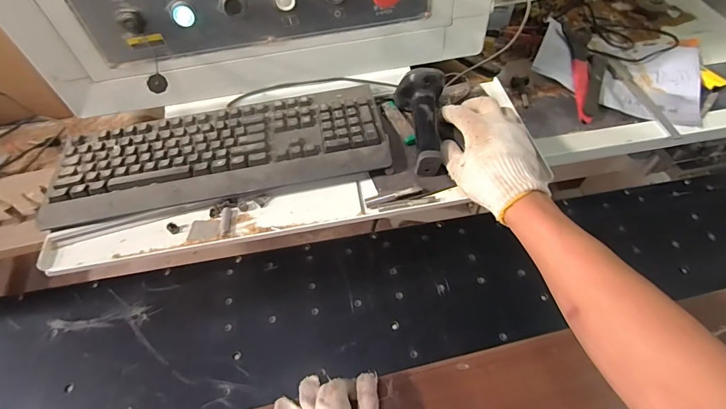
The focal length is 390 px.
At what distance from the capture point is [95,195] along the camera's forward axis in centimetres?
49.6

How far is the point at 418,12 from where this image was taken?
0.551 m

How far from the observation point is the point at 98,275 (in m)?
0.684

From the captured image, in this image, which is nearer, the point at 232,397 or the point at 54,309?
the point at 232,397

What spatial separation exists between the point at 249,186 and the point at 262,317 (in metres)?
0.256

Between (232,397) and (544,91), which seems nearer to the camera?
(232,397)

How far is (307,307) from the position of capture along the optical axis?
0.647m

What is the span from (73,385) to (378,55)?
0.685 metres

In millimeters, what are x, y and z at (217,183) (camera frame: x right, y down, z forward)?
(-186, -27, 499)

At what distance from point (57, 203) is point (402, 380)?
513 millimetres

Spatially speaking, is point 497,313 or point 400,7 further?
point 497,313

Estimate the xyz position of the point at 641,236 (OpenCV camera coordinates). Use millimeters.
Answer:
(492, 56, 690)

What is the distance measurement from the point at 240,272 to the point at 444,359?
37.2 cm

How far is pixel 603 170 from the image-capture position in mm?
1221

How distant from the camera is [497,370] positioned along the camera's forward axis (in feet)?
1.831

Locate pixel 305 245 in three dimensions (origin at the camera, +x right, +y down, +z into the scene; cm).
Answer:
(-10.7, 7.5, 72.1)

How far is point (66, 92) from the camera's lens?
55.3 cm

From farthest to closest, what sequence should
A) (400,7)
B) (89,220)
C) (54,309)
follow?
(54,309) > (400,7) > (89,220)

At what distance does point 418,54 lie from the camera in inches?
23.49

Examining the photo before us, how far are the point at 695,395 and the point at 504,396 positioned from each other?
288mm

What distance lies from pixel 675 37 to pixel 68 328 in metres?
1.239

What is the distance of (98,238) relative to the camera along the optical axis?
48.9 cm

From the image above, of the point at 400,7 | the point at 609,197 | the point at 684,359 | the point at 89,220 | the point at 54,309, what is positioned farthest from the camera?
the point at 609,197
